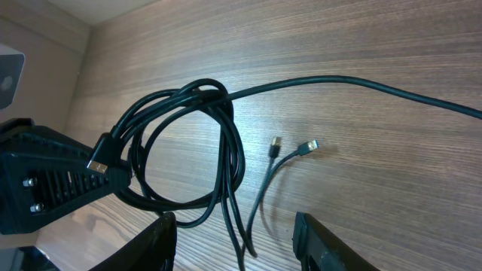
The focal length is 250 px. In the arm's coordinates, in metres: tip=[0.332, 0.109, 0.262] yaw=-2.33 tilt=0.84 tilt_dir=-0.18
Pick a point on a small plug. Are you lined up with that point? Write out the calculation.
Small plug: pixel (310, 146)
Where the gripper would land if lowered straight down: (346, 204)
Gap right in the image ≈ -0.042 m
Gap up in the image ≈ 0.082 m
Image right, in the arm's axes = (cos(yaw), sin(yaw)) = (cos(-2.33), sin(-2.33)) = (-0.688, -0.725)
Image up, in the arm's axes = (-sin(yaw), cos(yaw)) = (0.725, -0.688)
Move = gap right × image right + gap up × image up = -0.042 × (-0.688, -0.725) + 0.082 × (0.725, -0.688) = (0.088, -0.026) m
Goal = tip + move = (0.332, 0.109) + (0.088, -0.026) = (0.420, 0.083) m
Length of the move = √(0.088² + (-0.026)²) = 0.092 m
Lined up (within 0.02 m)? 0.092 ≥ 0.02, so no
